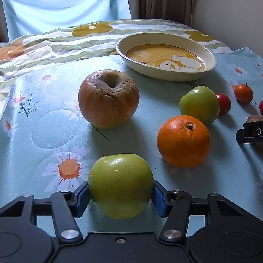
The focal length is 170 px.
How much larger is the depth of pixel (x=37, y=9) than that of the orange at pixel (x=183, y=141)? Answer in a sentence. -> Pixel (x=37, y=9) is farther by 917mm.
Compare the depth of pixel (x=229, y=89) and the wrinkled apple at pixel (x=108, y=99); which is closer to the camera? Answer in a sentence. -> The wrinkled apple at pixel (x=108, y=99) is in front.
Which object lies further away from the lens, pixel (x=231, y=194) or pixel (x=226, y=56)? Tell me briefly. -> Pixel (x=226, y=56), by depth.
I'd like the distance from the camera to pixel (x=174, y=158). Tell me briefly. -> Somewhere near 165mm.
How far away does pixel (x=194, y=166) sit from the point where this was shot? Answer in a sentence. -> Pixel (x=194, y=166) sits about 170mm away.
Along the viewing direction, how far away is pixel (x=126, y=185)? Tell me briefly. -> 117mm or so.
